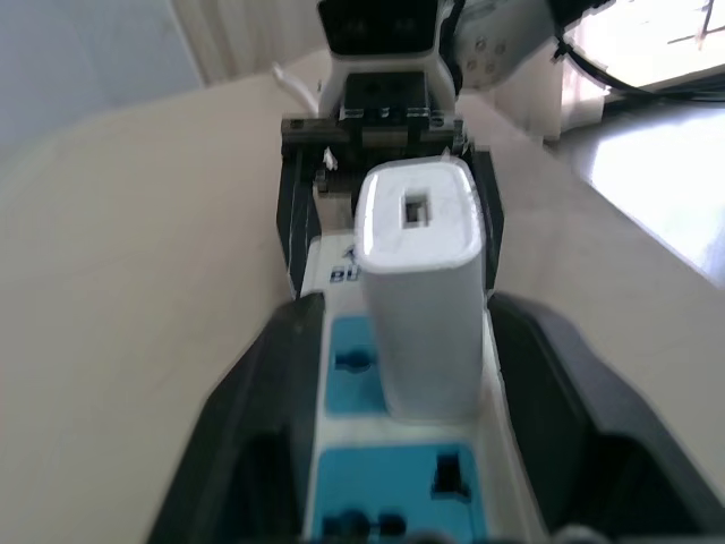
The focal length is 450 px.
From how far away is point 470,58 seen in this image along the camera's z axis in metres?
0.243

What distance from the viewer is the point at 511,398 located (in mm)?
87

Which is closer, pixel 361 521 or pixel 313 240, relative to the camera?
pixel 361 521

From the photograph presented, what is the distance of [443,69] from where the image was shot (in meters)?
0.196

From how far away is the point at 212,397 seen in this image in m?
0.073

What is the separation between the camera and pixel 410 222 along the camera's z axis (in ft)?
0.322

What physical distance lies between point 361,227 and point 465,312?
0.030 m

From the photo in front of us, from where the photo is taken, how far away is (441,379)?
3.75 inches

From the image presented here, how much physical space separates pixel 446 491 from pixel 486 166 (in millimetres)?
141

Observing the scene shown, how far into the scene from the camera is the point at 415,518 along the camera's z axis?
0.088 meters

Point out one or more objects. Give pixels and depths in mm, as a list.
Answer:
- white charger (419,290): 84 mm

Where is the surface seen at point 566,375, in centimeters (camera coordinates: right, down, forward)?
(3.1, 1.6, 6.8)

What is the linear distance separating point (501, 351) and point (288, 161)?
0.137 meters

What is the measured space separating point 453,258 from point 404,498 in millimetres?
51

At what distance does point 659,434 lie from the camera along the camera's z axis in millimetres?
64

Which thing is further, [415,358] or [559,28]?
[559,28]

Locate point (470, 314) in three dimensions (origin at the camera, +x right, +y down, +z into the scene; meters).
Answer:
(0.021, 0.008, 0.088)

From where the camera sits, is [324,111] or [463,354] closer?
[463,354]
